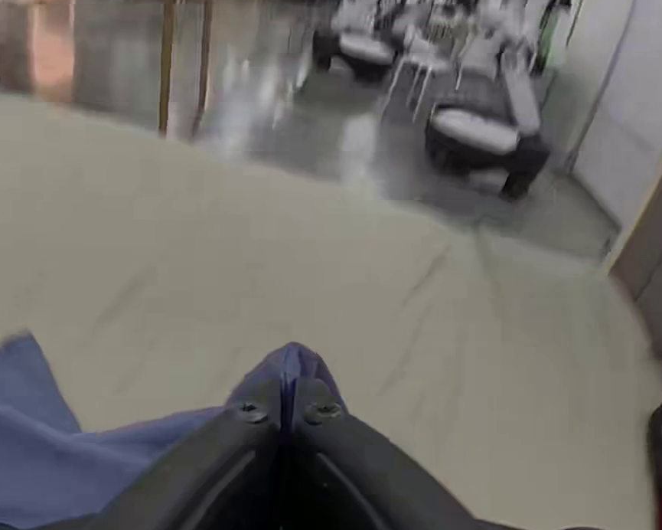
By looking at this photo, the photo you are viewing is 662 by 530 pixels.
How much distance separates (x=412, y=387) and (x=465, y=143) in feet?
6.184

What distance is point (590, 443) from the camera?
55.1 centimetres

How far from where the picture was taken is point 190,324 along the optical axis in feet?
1.830

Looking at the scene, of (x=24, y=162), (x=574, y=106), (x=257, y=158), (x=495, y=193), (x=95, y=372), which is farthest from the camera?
(x=574, y=106)

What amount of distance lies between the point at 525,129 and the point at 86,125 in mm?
2170

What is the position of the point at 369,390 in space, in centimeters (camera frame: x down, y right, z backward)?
(16.4, 5.1, -55.6)

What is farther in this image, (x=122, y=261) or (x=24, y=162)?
(x=24, y=162)

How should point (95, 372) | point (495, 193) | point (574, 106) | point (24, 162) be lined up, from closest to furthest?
point (95, 372)
point (24, 162)
point (495, 193)
point (574, 106)

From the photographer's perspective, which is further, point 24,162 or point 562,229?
point 562,229

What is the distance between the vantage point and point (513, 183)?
7.395ft

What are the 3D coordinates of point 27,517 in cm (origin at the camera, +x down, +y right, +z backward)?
(21.9, -23.7, -26.2)

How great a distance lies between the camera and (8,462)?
0.303m

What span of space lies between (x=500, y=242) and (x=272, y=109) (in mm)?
1974

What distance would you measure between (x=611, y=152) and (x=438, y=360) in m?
2.666

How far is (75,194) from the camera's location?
693 mm

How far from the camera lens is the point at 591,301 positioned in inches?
33.43

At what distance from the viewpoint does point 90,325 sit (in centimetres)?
50.1

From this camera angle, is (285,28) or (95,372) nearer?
(95,372)

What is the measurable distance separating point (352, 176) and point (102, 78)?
1.830 metres

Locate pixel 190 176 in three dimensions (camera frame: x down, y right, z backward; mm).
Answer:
(-177, -288, -841)

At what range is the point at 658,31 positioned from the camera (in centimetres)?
194.9

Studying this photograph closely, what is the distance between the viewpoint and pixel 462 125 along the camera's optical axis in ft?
7.143

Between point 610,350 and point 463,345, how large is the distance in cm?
33.6
